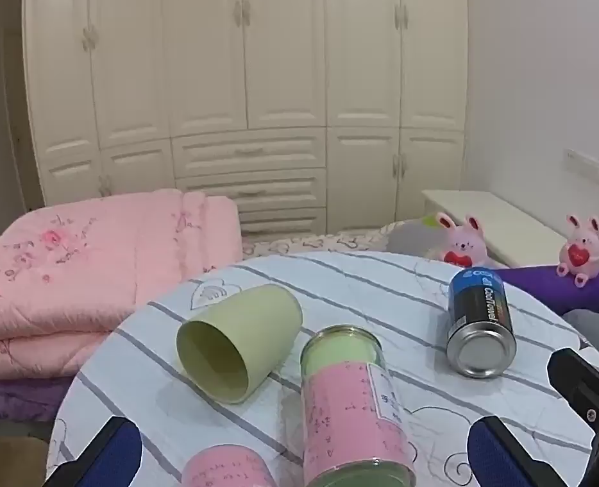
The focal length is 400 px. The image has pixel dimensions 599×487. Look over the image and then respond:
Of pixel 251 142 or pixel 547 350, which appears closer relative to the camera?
pixel 547 350

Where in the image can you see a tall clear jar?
(356, 423)

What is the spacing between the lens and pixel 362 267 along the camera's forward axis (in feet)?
1.73

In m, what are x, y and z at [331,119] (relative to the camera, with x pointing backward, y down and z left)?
(-1.981, -0.649, -0.161)

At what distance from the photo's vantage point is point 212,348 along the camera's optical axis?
1.114 feet

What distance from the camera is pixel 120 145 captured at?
1888 mm

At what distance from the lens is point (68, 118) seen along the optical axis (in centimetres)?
178.5

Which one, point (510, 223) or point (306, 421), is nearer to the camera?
point (306, 421)

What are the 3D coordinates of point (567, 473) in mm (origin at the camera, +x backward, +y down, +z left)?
(-209, 163, -205)

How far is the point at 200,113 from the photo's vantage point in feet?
6.21

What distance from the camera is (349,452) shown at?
19.0 cm

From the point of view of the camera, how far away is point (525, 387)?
0.994ft

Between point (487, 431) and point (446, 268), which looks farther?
point (446, 268)

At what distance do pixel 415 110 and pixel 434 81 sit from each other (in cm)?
20.6

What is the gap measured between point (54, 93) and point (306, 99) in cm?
134.2

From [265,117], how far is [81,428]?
1850 millimetres

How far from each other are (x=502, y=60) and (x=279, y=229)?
1481mm

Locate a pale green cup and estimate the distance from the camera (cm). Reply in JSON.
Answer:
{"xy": [237, 343], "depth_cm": 28.4}

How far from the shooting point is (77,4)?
1555 mm
